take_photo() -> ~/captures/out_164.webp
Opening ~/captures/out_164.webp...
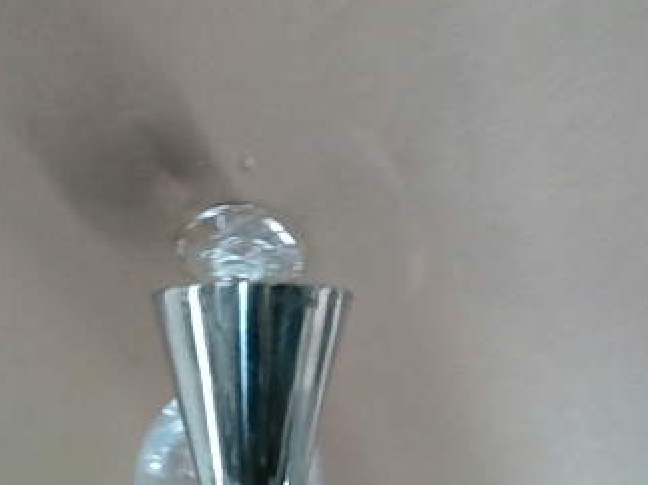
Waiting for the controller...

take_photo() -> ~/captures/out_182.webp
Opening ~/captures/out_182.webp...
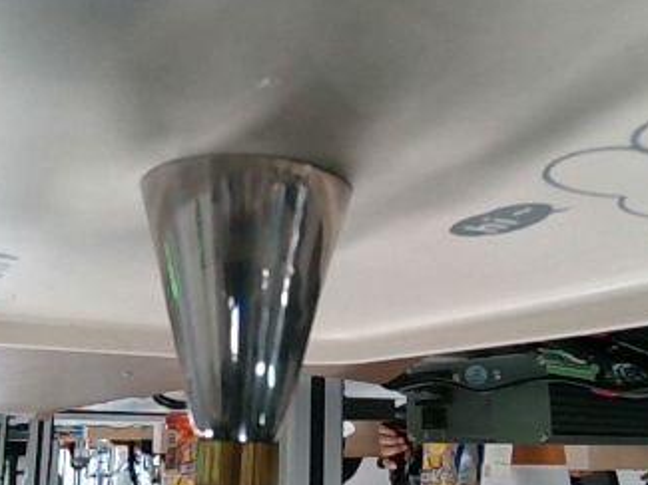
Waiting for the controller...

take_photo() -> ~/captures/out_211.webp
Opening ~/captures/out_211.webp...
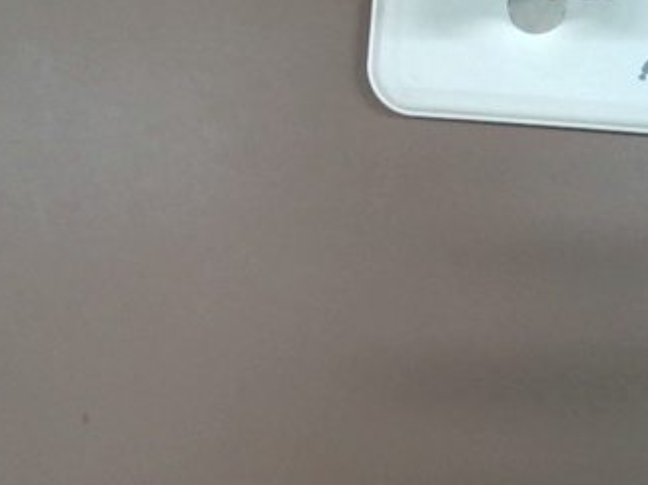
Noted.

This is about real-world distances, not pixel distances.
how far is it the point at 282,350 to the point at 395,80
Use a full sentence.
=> The estimated distance from the point at 395,80 to the point at 282,350 is 21 cm.
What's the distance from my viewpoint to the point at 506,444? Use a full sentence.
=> The point at 506,444 lies at roughly 57 cm from the camera.
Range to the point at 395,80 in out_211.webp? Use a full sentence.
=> In camera coordinates, the point at 395,80 in out_211.webp has a depth of 55 cm.
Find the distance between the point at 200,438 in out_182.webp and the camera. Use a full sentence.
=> The scene depth at the point at 200,438 in out_182.webp is 14 cm.
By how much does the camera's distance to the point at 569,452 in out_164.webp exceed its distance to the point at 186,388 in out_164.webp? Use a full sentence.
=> The range offset of the point at 569,452 in out_164.webp beyond the point at 186,388 in out_164.webp is 42 cm.
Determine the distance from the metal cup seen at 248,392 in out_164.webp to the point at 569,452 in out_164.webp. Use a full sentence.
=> The distance of the metal cup seen at 248,392 in out_164.webp from the point at 569,452 in out_164.webp is about 48 cm.
